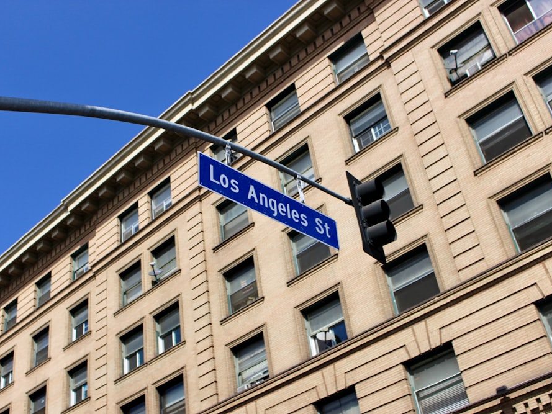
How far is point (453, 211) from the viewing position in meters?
19.8

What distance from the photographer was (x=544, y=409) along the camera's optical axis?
1558 centimetres

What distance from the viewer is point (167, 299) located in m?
27.2

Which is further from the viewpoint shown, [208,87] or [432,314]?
[208,87]

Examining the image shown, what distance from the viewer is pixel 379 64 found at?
24588mm

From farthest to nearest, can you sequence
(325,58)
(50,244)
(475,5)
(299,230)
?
(50,244) → (325,58) → (475,5) → (299,230)

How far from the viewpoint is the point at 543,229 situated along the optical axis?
59.6ft

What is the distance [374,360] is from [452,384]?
240 centimetres

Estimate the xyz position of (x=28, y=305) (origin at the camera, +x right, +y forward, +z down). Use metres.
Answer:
(-12.74, 35.11, 5.06)

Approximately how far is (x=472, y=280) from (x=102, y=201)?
67.5 ft

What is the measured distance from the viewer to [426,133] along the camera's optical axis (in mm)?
21722

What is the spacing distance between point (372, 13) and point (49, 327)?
20.7 m

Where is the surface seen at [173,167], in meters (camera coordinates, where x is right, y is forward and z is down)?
(-4.63, 30.78, -1.80)

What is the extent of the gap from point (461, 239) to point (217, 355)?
32.0ft

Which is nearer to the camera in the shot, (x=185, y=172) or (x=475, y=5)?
(x=475, y=5)

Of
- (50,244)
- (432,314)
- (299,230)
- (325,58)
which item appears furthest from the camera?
(50,244)

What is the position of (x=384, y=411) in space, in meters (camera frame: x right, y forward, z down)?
(2.98, 18.70, 5.63)

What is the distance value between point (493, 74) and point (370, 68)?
16.7 feet

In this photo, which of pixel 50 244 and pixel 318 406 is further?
pixel 50 244

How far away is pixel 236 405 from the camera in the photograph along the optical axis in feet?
73.5

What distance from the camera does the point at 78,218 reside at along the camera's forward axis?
34.1 meters

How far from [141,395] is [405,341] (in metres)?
11.7

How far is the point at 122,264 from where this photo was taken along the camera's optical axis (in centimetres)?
3048
